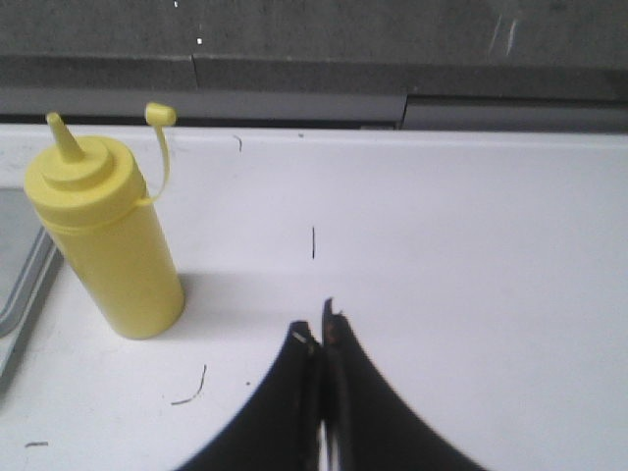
Q: is the surface at (266, 260) behind the surface at (26, 383) depth-wise
1) No 2) Yes
A: 2
Q: What's farther from the viewpoint: the surface at (534, 391) or the surface at (386, 221)?
1) the surface at (534, 391) 2) the surface at (386, 221)
A: 2
Q: Hey, which is nearer the camera, the surface at (17, 35) or the surface at (247, 304)?
1) the surface at (17, 35) 2) the surface at (247, 304)
A: 2
Q: What's the distance from my viewpoint to the surface at (358, 227)?
1) 1.002 metres 2) 0.216 metres 3) 0.465 metres 4) 2.157 metres
A: 3
